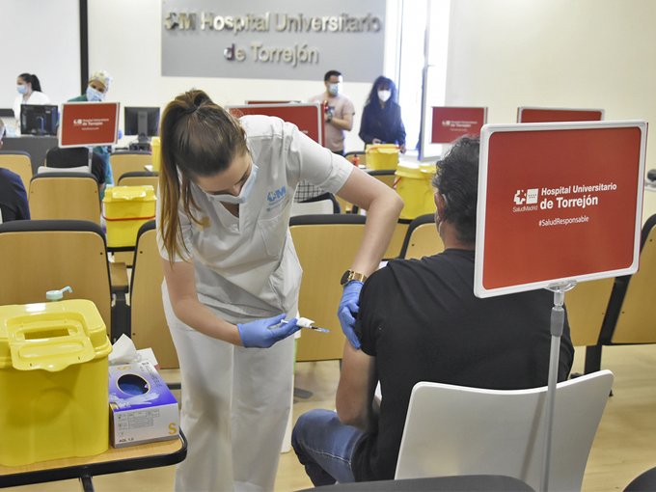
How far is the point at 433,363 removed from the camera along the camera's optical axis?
1349 millimetres

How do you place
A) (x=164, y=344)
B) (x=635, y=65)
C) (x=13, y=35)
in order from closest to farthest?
(x=164, y=344) < (x=635, y=65) < (x=13, y=35)

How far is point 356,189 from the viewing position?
1.96 m

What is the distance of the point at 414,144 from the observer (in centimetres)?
1076

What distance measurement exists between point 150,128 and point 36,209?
3.79 metres

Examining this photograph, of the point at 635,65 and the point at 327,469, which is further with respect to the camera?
the point at 635,65

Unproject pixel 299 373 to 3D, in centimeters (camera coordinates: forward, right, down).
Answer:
(346, -13, 59)

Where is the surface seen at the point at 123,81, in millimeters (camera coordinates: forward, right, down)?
(10117, -2744, -2202)

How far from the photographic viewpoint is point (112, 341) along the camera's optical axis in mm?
2701

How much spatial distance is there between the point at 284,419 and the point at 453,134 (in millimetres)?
4099

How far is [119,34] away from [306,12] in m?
2.52

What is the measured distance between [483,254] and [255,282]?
861mm

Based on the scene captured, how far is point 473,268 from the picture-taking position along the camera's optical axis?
1390mm

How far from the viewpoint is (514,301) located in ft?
4.57

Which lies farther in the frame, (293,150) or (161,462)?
(293,150)

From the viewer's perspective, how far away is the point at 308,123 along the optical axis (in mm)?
3688

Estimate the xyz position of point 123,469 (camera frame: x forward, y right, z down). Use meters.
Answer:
(1.41, -0.38, 0.42)

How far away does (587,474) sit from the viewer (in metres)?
2.60

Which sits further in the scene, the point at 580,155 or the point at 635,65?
the point at 635,65

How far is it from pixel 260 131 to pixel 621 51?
15.5ft

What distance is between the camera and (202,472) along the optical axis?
6.73 ft

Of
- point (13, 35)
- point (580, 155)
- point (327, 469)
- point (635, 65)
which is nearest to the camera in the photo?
point (580, 155)

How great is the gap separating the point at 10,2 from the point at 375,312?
9.63 metres
